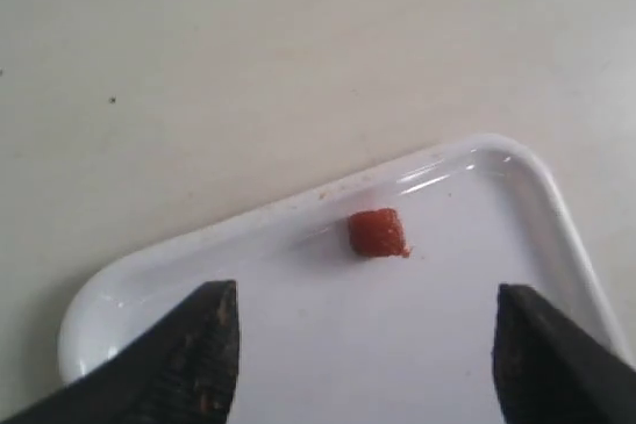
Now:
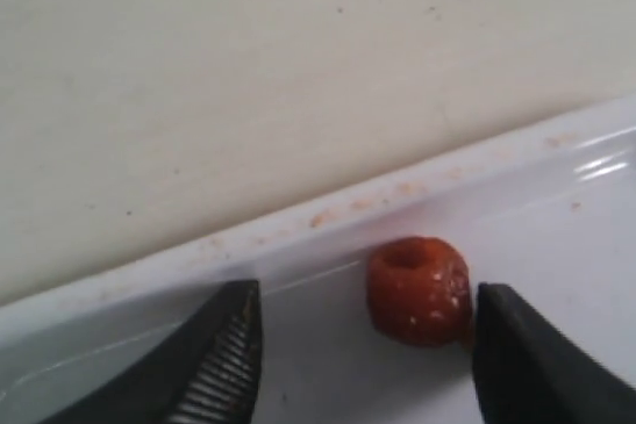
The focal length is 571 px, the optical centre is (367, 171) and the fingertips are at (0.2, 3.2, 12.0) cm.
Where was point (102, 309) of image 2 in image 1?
[203, 248]
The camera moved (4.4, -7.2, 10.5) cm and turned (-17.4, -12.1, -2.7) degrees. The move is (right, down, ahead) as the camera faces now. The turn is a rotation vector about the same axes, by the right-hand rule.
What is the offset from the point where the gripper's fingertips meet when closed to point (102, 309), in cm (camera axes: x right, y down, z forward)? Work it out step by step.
Same point in image 1: (203, 248)
Lens distortion: small
Corrected for the turn = (203, 248) rotated by (17.4, 12.1, 2.7) degrees = (329, 68)
Parallax in y = 68 - 309 = -241 px
Pixels from centre = 68 - 171 = -103 px
Depth = (focal length * move down - pixels from centre * move ahead) / parallax = (571 * (-7.2) - (-103) * 10.5) / (-241) = (-4111.2 - (-1081.5)) / (-241) = -3029.7 / (-241) = 12.6 cm
Right of the camera = (x - centre x) * depth / focal length = (102 - 367) * 12.6 / 571 = -5.8 cm
Down from the camera = (y - centre y) * depth / focal length = (309 - 171) * 12.6 / 571 = 3.0 cm
Offset = (right, down, depth) - fingertips = (-5.8, 3.0, 12.6) - (0.2, 3.2, 12.0) = (-6.0, -0.2, 0.6) cm
Between the fingers? no
